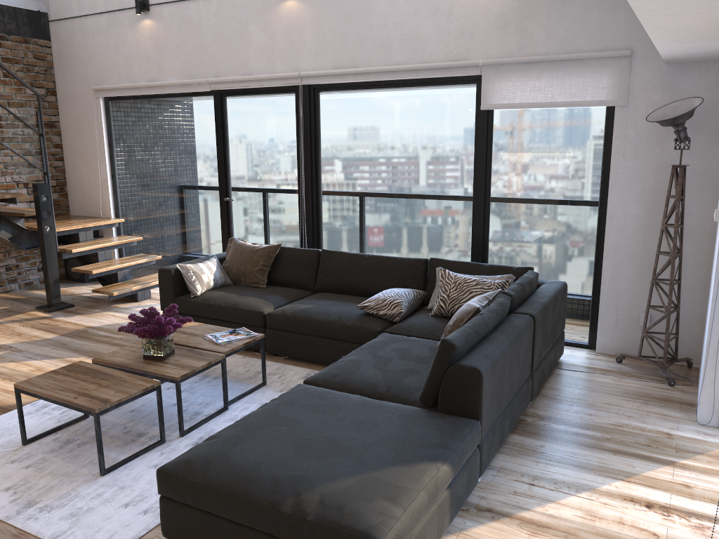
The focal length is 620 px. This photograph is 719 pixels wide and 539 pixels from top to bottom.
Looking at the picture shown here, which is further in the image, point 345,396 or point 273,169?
point 273,169

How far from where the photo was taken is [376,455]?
243 cm

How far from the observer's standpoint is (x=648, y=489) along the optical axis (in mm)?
2868

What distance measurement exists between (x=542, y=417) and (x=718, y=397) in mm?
952

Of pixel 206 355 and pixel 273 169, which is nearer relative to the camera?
pixel 206 355

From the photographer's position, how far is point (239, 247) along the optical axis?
5352mm

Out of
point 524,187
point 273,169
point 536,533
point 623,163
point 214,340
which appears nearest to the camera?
point 536,533

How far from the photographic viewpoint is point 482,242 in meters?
5.00

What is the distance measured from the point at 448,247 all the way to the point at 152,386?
279 cm

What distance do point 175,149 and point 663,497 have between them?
5.37 meters

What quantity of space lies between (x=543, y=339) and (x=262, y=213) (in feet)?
10.5

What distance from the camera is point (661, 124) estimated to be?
3.88 m

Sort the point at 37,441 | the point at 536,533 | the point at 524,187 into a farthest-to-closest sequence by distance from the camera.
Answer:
the point at 524,187
the point at 37,441
the point at 536,533

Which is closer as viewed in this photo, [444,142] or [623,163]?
[623,163]

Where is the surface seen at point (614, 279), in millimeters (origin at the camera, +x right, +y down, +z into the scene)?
(1854, 4, 4522)

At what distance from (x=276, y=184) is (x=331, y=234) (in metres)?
0.73

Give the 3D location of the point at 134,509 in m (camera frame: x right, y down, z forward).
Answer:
(-0.99, 1.01, 2.74)

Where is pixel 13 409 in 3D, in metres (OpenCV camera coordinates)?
(-2.10, 0.79, 3.78)

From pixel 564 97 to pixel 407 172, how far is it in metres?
1.38

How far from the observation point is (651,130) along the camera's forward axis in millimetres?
4216

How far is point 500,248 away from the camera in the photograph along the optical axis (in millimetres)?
4971

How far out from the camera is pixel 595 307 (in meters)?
4.69

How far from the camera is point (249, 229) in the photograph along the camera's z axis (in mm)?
6155
